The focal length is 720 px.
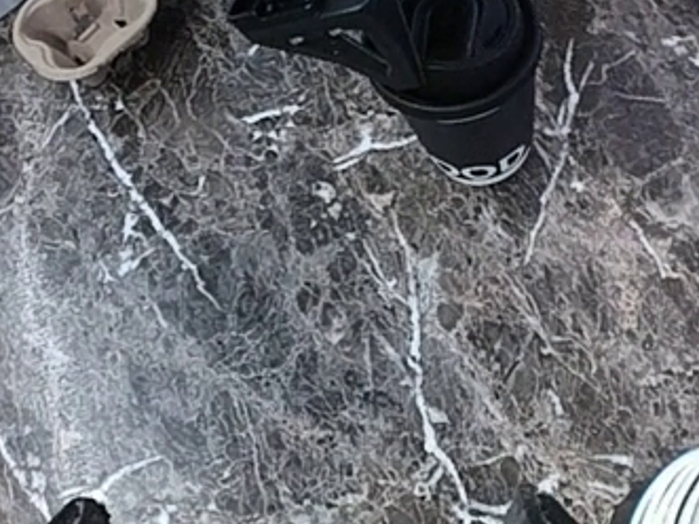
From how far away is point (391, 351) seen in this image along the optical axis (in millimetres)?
418

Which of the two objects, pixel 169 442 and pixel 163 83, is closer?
pixel 169 442

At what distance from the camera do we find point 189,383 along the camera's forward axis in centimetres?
42.2

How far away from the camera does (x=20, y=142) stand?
1.613 ft

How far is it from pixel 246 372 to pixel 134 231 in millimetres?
123

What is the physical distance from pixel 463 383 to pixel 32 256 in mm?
292

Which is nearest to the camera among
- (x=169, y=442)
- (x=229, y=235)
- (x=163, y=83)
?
(x=169, y=442)

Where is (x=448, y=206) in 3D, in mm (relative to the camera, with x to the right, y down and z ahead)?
(62, -34, 446)

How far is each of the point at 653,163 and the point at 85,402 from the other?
0.390m

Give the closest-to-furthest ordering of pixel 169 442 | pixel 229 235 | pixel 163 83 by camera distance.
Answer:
pixel 169 442 < pixel 229 235 < pixel 163 83

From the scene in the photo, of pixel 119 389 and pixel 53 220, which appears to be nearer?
pixel 119 389

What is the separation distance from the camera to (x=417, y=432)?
402 millimetres

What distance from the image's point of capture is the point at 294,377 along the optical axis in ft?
1.374

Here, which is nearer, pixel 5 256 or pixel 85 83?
pixel 5 256

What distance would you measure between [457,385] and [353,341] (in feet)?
0.215

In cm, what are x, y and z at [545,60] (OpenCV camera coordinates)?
(13.7, -13.6, 47.4)

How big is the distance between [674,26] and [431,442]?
1.115 ft

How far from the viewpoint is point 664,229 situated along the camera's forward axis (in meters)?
0.427

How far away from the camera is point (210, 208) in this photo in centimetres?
45.9

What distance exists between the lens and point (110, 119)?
491mm

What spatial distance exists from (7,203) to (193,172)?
0.141 meters

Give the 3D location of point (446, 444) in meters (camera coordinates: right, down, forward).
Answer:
(0.055, 0.103, 0.398)

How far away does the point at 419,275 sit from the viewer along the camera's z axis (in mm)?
433
